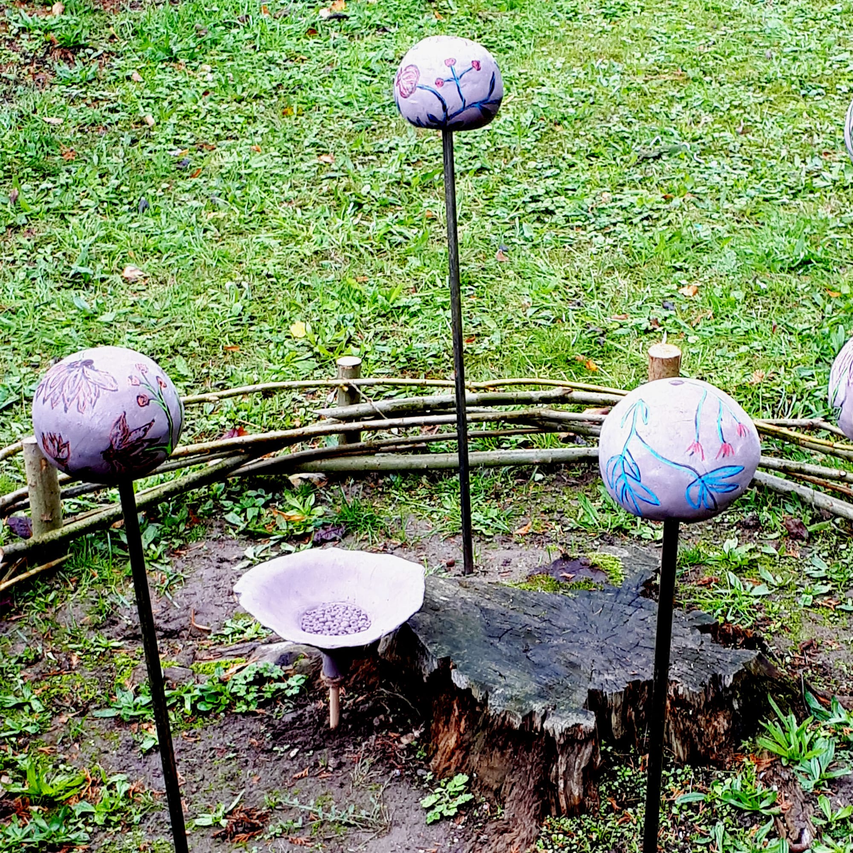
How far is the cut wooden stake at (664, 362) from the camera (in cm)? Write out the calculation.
Edge pixels: (663, 343), (663, 378)
Physical size ≈ 11.7 cm
Size in pixels = 378 − 343 = 35 px
Focal length ≈ 1050 px
Depth = focal length × physical size ÷ size in pixels = 1050 × 11.7 ÷ 35 = 351.0 cm
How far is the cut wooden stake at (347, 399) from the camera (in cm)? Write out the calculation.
Edge pixels: (349, 356), (349, 443)
Physical size ≈ 35.2 cm
Size in pixels = 443 − 356 = 87 px
Depth = focal length × physical size ÷ size in pixels = 1050 × 35.2 ÷ 87 = 424.8 cm
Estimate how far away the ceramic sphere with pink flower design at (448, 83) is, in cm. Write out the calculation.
Edge pixels: (393, 84), (503, 84)
Physical size ≈ 32.4 cm
Size in pixels = 503 − 393 = 110 px
Depth = focal length × physical size ÷ size in pixels = 1050 × 32.4 ÷ 110 = 309.3 cm
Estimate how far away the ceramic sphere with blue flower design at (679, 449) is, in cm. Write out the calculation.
Edge pixels: (598, 449), (760, 449)
Physical size ≈ 29.9 cm
Size in pixels = 760 − 598 = 162 px
Depth = focal length × physical size ÷ size in pixels = 1050 × 29.9 ÷ 162 = 193.8 cm
